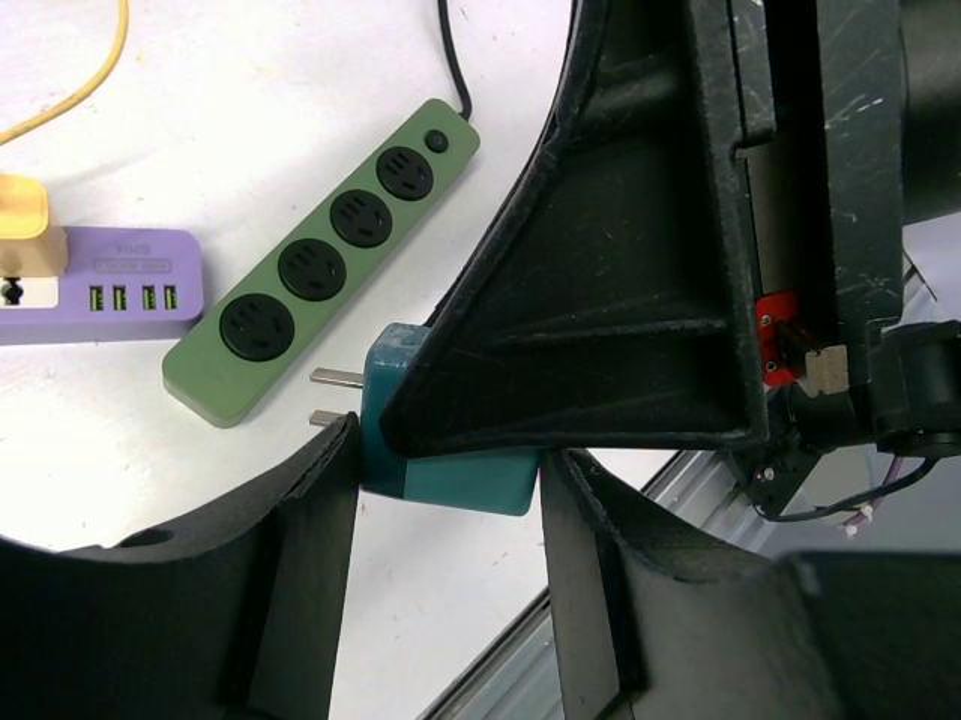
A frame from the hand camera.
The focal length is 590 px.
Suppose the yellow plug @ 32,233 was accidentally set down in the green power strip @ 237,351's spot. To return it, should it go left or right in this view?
left
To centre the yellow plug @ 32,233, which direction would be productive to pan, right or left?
left
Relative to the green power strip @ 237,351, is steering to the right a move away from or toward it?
away from
